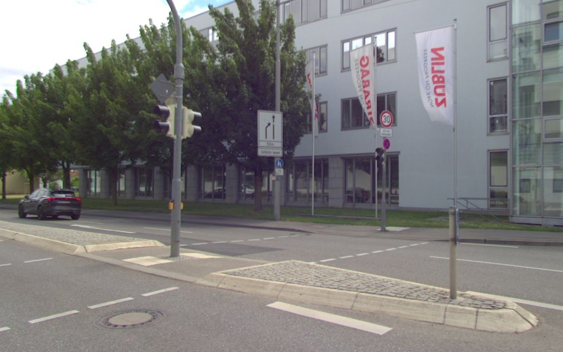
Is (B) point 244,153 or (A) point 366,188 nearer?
(B) point 244,153

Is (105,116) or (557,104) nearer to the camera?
(557,104)

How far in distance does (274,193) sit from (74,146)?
47.4 feet

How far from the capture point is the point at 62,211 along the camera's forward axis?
19766 millimetres

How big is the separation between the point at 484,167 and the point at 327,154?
958cm

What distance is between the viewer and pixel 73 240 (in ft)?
33.4

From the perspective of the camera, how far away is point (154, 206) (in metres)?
32.1

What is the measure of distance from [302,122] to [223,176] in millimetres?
13432

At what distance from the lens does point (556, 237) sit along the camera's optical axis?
12.4 meters

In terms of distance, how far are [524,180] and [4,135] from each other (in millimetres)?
37149

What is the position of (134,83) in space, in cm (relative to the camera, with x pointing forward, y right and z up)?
(2569, -858, 522)

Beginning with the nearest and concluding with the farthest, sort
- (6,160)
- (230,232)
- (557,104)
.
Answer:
1. (230,232)
2. (557,104)
3. (6,160)

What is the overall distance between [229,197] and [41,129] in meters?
16.4

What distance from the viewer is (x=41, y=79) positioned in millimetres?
36794

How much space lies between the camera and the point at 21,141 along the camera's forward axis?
117ft

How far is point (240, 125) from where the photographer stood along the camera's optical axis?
71.3 ft

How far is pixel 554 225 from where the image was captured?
16190mm

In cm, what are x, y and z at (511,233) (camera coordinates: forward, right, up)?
(1358, 699, -169)

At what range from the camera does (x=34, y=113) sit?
1448 inches

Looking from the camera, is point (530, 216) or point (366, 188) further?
point (366, 188)

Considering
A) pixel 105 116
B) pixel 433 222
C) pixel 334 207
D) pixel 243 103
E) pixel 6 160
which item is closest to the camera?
pixel 433 222

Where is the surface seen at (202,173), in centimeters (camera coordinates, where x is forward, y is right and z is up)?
(3703, -658, 18)

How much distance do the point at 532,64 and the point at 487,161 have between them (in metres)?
4.91
